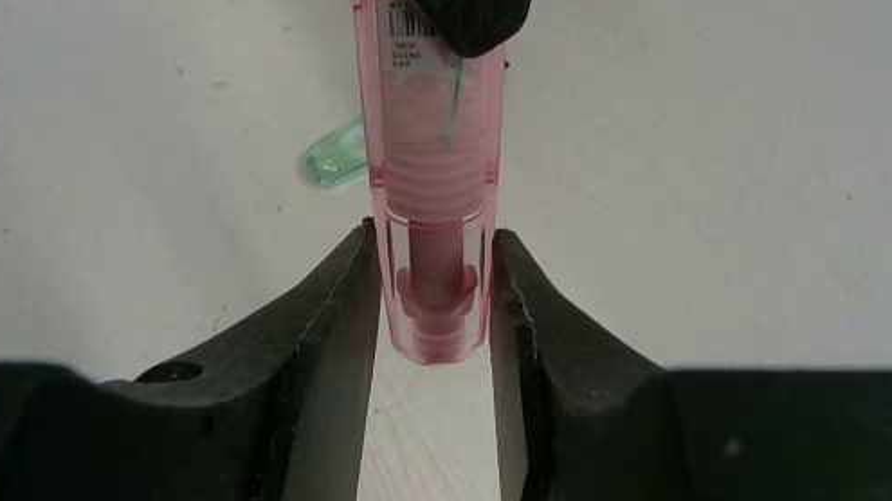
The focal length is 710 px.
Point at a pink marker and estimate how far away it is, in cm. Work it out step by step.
Location: (431, 101)
Edge pixels: (370, 167), (497, 156)
Span in pixels = √((497 - 370)² + (167 - 156)²) = 127 px
True span ≈ 2.4 cm
Depth = focal length · true span / span in pixels = 710 · 2.4 / 127 = 13.4 cm
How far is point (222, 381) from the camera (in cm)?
7.2
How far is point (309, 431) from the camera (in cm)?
7.7
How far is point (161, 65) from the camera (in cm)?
32.6
